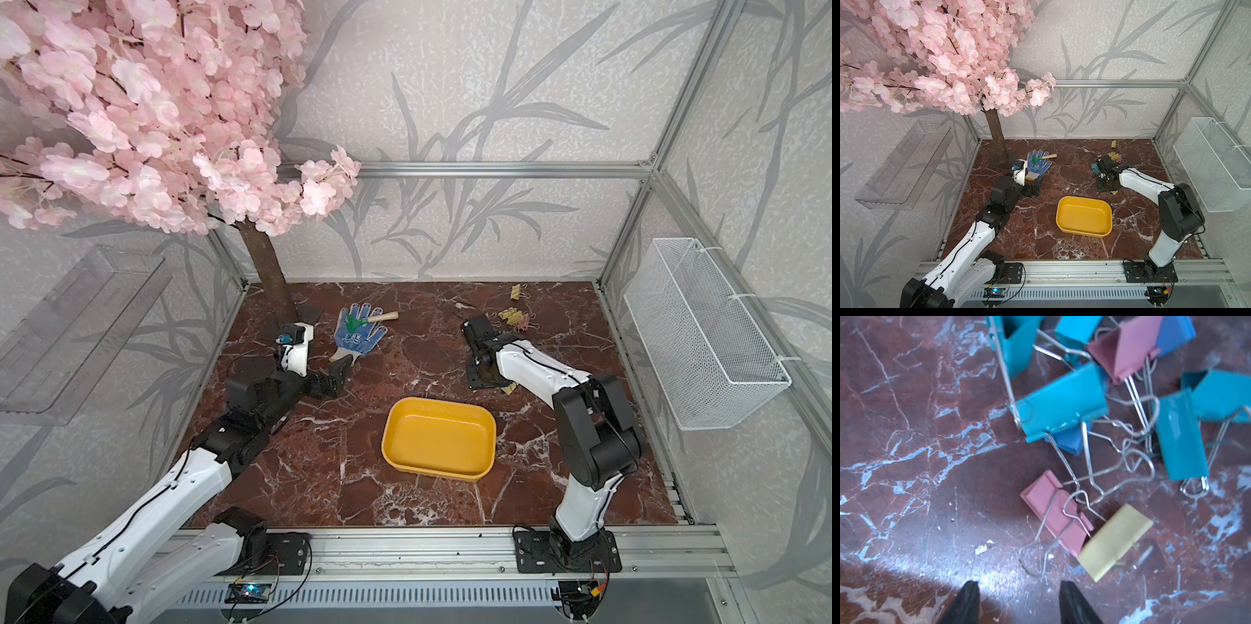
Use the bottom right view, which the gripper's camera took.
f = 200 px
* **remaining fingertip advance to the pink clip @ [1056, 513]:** 0.05 m
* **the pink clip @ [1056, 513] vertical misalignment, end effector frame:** Up 0.01 m
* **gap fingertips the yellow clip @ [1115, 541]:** 0.07 m
